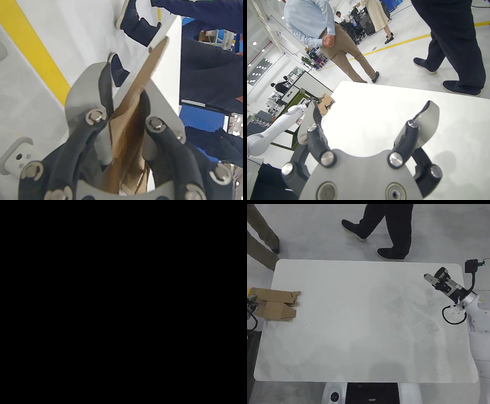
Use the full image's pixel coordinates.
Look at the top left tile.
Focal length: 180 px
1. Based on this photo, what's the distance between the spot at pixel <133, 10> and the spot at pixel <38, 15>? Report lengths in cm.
68 cm
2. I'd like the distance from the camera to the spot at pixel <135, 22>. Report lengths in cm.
119 cm
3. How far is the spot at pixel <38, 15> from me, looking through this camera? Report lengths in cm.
70 cm
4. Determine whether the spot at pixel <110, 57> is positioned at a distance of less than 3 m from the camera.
yes
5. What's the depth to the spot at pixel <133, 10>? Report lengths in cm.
116 cm
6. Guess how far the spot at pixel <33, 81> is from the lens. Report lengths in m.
0.76 m
